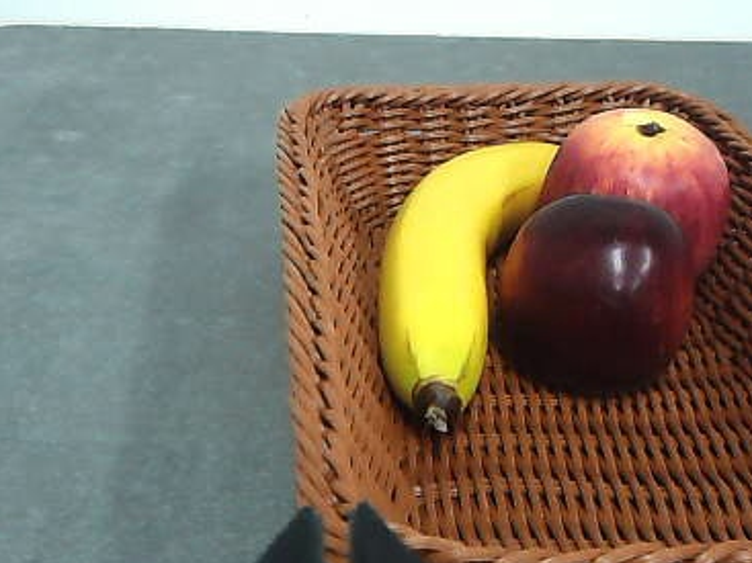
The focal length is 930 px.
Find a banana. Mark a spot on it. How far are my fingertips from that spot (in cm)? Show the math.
Where the fingertips would meet: at (344, 533), depth ≈ 12.3 cm
Banana: at (470, 205), depth ≈ 34.8 cm
Forward = object depth - fingertip depth = 34.8 - 12.3 = 22.5 cm
Right of the fingertips ≈ 4.9 cm
Down from the fingertips ≈ -6.9 cm
Distance = √(forward² + right² + down²) = √(22.5² + 4.9² + (-6.9)²) = 24.0 cm
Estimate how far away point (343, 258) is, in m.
0.331
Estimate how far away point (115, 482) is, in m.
0.292
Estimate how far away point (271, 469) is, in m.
0.298
